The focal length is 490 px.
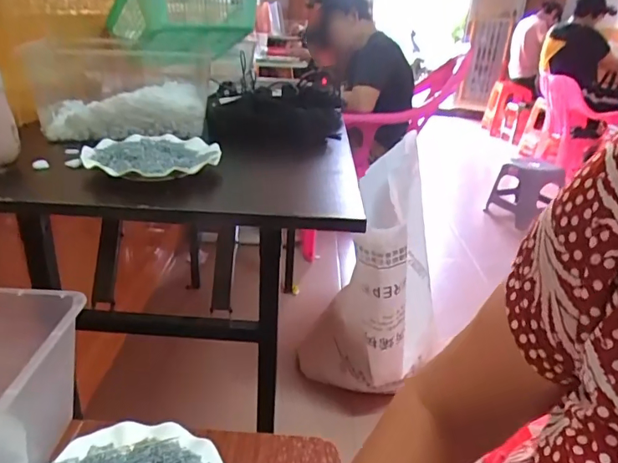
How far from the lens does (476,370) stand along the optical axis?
1.122ft

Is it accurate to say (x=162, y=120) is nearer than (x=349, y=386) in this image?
Yes

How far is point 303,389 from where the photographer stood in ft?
4.55

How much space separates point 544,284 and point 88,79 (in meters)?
1.27

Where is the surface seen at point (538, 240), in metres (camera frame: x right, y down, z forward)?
(0.130, 0.005, 0.279)

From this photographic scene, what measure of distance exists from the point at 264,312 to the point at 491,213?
2.23 meters

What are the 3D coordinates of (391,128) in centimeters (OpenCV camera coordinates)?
(31.7, -39.6, 188.7)

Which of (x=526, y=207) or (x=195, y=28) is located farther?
(x=526, y=207)

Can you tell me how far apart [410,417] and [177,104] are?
0.70m

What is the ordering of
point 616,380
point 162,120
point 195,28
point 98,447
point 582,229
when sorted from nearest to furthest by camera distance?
point 616,380, point 582,229, point 98,447, point 162,120, point 195,28

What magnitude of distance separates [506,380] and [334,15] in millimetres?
2175

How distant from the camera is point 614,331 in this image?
0.738ft

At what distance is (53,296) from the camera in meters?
0.52

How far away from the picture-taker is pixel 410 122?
194.9 centimetres

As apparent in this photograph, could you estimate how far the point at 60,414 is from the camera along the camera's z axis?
53.5 cm

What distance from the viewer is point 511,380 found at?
33.7cm

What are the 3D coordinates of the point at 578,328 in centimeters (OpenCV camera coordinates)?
(13.5, 4.9, 24.7)

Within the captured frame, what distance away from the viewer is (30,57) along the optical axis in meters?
1.11

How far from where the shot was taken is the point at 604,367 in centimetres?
22.7

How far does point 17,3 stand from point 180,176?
0.60m

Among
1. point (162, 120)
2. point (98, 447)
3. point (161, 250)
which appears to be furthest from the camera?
point (161, 250)

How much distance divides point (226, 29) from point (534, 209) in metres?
2.04

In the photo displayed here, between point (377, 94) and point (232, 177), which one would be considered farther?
point (377, 94)
